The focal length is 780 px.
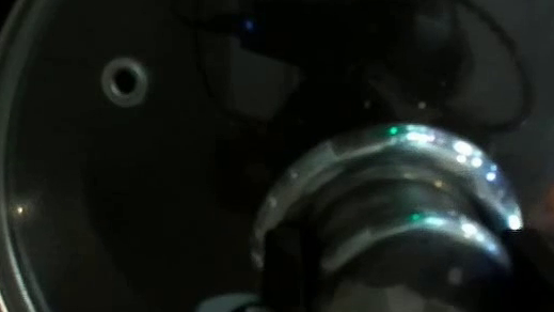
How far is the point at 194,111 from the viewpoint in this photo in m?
0.18

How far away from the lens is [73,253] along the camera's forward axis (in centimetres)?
18.8

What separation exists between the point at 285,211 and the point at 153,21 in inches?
1.96

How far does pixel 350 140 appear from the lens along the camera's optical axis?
169mm

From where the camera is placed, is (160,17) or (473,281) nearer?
(473,281)

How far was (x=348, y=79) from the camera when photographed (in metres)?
0.18

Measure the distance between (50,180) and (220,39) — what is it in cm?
5.2

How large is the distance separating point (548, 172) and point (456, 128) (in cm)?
2.5

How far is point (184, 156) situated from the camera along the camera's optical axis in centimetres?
18.1

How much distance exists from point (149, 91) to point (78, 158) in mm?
23

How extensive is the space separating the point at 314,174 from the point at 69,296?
7.1 cm

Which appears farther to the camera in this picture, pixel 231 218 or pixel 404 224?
pixel 231 218

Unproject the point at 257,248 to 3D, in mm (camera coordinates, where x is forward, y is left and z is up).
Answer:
(172, 4, -21)

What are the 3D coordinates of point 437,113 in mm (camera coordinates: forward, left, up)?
(181, -37, 10)

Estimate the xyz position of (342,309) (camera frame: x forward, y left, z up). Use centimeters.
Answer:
(14.9, -1.2, -2.9)

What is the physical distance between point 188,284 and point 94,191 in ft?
0.11

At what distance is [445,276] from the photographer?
14.9 cm

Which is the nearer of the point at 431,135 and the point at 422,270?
the point at 422,270

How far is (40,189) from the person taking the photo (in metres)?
0.18

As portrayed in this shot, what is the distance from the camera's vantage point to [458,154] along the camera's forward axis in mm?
169

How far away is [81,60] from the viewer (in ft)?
0.56
